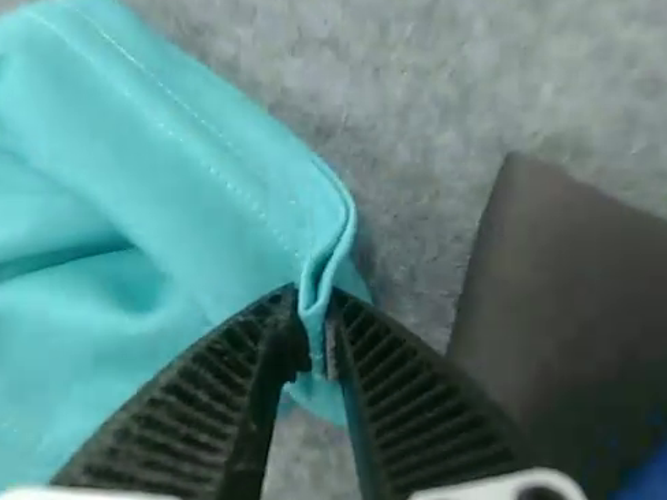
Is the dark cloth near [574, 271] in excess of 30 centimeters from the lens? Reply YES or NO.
NO.
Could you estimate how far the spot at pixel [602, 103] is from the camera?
Roughly 14.9 centimeters.
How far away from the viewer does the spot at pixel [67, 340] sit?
Roughly 14.1 centimeters.
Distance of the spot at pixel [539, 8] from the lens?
Roughly 14.5 centimeters.
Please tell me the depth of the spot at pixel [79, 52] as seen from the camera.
Roughly 13.4 centimeters.
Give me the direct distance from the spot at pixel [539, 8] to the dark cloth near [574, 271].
Roughly 6.4 centimeters.
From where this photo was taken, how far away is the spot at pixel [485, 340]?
Roughly 13.0 centimeters.
